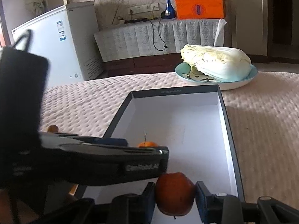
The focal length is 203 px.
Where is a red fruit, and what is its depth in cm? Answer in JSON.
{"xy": [175, 197], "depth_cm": 11.4}
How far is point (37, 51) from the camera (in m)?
1.571
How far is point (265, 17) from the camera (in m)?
1.635
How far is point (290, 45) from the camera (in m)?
2.548
